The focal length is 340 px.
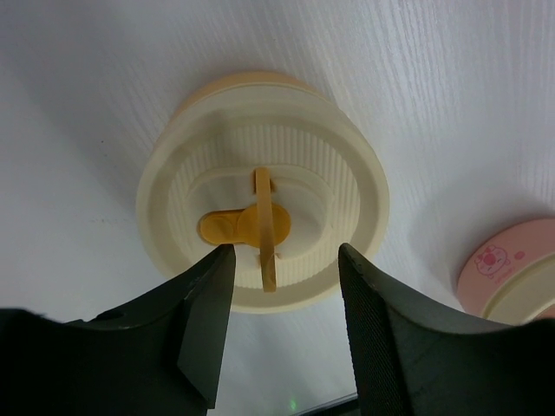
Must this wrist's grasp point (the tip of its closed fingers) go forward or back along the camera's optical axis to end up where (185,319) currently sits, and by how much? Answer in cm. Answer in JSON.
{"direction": "back", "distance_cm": 6.9}

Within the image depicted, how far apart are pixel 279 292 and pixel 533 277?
18.2 centimetres

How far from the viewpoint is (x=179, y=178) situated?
140 mm

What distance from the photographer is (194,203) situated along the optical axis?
0.475 ft

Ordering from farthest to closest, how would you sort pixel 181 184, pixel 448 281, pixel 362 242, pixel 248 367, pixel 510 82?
1. pixel 248 367
2. pixel 448 281
3. pixel 510 82
4. pixel 362 242
5. pixel 181 184

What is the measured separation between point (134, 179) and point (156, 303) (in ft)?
0.469

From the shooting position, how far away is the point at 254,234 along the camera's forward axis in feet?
0.479

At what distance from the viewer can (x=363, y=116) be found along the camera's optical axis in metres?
0.204

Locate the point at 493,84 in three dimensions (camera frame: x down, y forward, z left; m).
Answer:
(-0.076, 0.204, -0.129)

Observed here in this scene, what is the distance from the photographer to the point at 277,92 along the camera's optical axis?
13.2cm

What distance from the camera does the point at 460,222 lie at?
26.2 centimetres

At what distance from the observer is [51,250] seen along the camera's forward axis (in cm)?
22.5

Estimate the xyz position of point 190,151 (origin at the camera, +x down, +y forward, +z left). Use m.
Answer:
(-0.023, 0.133, 0.036)

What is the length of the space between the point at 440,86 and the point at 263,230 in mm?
145

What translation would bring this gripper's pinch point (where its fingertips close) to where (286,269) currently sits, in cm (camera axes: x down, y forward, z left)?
(1.2, 2.5, -0.1)

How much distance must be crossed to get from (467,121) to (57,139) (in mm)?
246

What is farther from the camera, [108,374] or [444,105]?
[444,105]

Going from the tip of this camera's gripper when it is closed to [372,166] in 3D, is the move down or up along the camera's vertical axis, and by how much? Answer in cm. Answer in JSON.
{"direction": "up", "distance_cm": 3.7}

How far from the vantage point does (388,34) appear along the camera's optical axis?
18.1cm

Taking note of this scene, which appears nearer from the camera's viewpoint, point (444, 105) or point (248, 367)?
point (444, 105)

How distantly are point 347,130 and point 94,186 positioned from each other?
156 millimetres

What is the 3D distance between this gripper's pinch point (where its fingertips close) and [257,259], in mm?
19

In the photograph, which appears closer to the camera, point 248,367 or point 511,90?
point 511,90

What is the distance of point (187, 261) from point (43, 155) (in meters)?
0.108

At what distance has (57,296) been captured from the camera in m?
0.247

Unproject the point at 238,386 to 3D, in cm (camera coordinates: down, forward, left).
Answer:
(18.1, 34.1, 4.4)

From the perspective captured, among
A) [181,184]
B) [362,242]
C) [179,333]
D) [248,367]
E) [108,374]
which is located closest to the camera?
[108,374]
